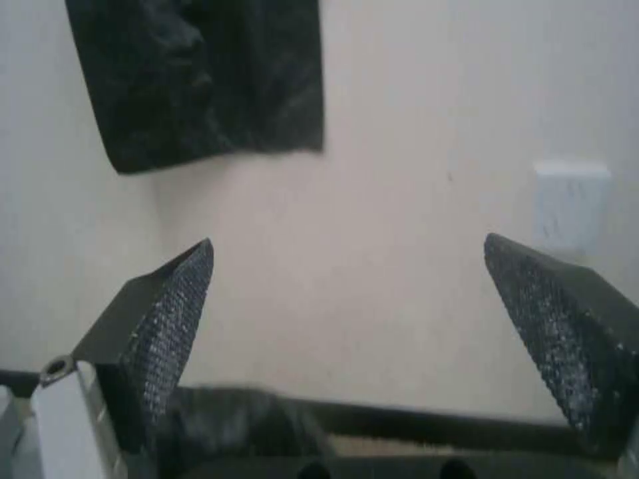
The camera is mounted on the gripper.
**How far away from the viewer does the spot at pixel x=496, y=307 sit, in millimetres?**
Approx. 507 mm

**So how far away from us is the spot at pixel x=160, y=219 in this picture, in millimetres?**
Approx. 537 mm

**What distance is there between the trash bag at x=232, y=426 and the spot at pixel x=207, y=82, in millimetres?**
Approx. 324 mm

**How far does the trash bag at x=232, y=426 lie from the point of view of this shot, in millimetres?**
Approx. 326 mm

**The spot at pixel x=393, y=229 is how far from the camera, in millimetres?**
Approx. 490 mm

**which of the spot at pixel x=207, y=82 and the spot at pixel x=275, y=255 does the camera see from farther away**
The spot at pixel x=275, y=255

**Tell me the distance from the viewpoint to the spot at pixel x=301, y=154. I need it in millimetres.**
Approx. 470 mm

